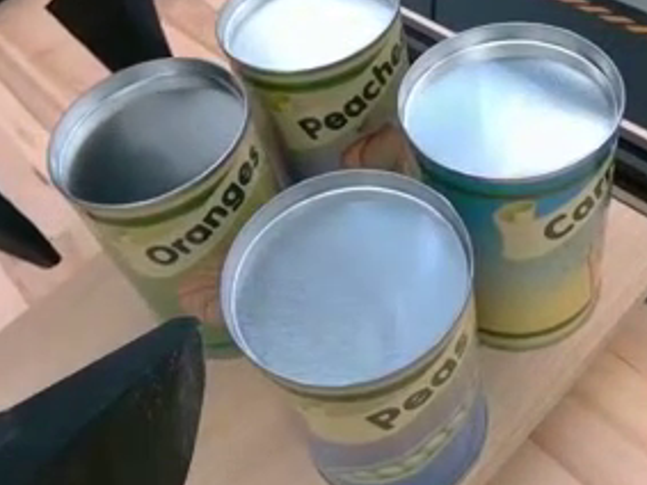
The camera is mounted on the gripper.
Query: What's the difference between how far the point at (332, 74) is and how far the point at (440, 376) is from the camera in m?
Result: 0.058
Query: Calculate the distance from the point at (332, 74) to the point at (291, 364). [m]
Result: 0.110
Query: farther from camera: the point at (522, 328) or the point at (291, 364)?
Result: point at (522, 328)
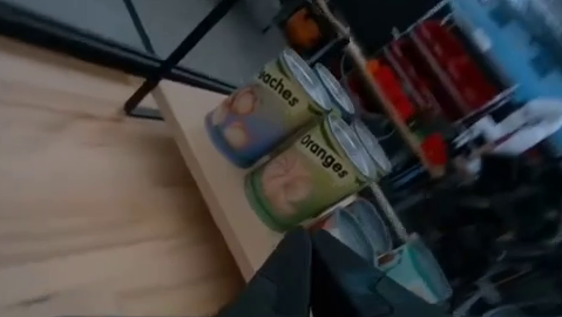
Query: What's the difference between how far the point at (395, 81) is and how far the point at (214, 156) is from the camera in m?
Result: 2.656
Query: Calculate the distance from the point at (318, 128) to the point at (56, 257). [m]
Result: 0.212
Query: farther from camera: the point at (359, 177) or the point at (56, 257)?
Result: point at (359, 177)
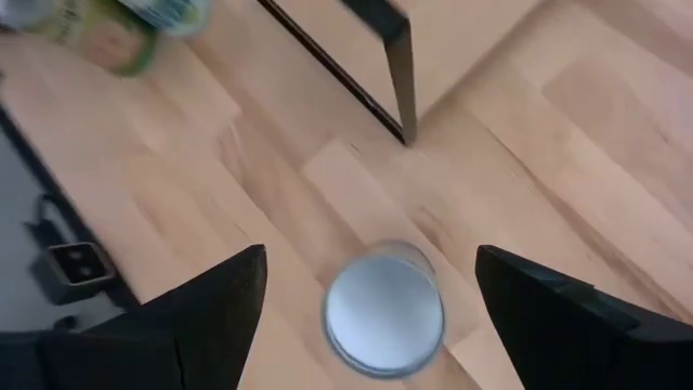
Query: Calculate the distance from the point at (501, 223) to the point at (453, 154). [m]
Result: 0.065
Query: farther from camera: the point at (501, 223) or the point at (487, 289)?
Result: point at (501, 223)
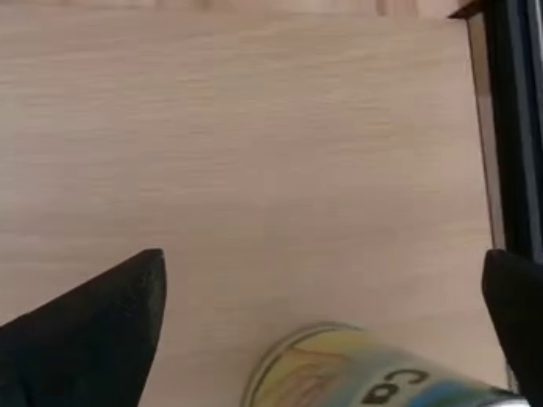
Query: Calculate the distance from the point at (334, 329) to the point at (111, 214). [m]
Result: 0.092
